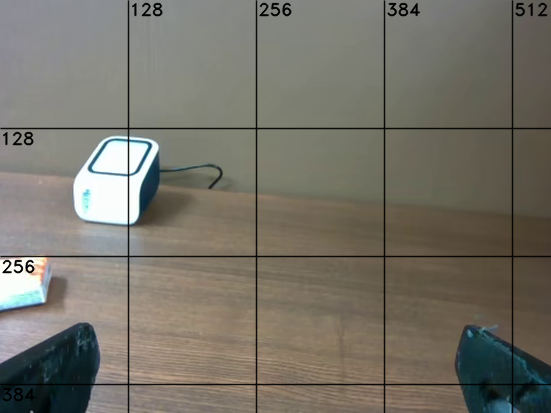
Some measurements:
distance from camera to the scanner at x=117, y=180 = 488 millimetres
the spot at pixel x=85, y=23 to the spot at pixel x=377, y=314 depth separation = 163 millimetres
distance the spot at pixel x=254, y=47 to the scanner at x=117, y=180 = 275 millimetres
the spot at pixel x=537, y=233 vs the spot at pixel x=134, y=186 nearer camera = The spot at pixel x=134, y=186
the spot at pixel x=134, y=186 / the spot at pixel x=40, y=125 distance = 265 millimetres
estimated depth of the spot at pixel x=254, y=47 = 552 millimetres
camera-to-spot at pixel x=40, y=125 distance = 615 millimetres
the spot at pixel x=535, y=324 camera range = 390 millimetres
